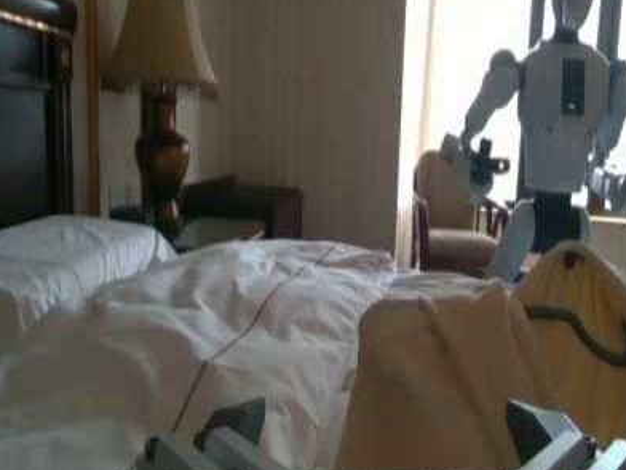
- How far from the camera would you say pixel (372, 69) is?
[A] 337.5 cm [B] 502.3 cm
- [A] 337.5 cm
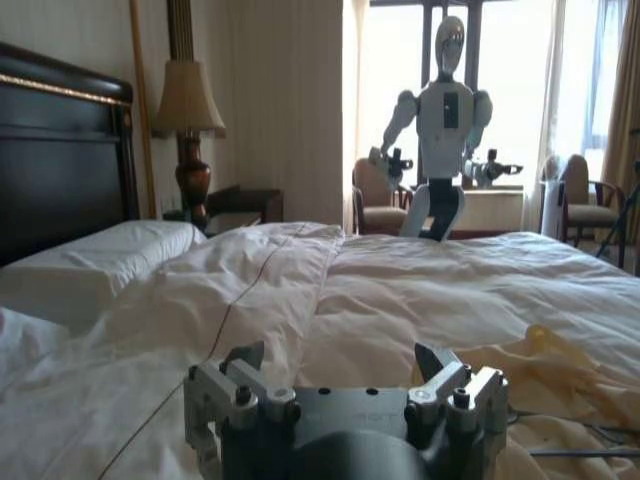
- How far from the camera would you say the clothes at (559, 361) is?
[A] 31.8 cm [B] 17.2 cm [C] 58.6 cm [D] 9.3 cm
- [C] 58.6 cm
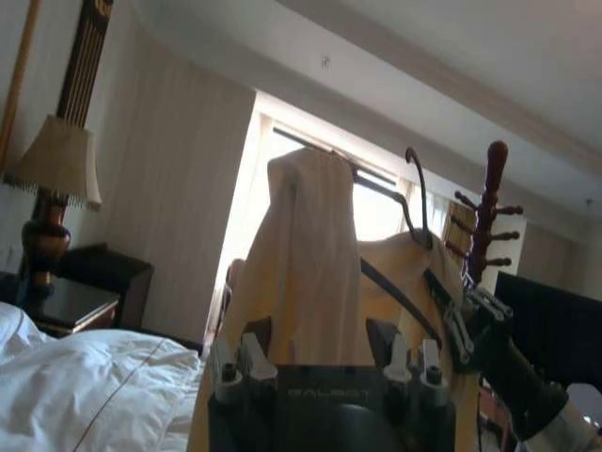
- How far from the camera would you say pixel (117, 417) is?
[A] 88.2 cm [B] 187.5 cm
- [A] 88.2 cm
